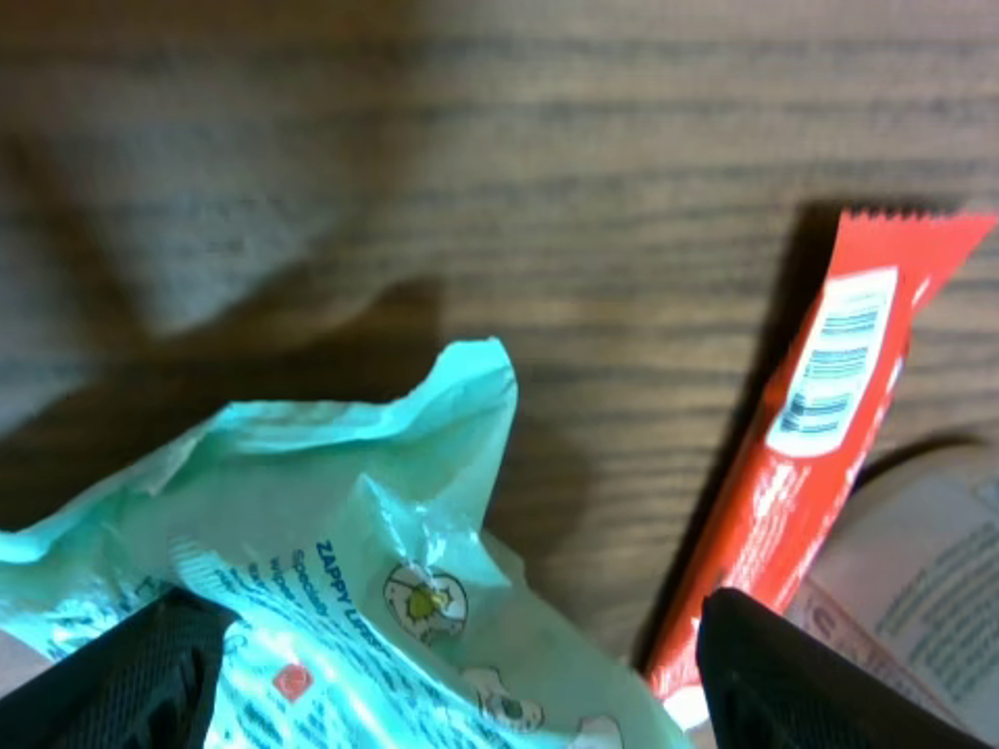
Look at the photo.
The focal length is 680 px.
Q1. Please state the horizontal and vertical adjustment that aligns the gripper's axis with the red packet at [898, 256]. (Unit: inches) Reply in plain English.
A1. Move 2.7 in to the right and 1.7 in up.

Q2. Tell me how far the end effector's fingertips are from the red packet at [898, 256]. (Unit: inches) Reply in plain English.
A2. Estimated at 3.5 in.

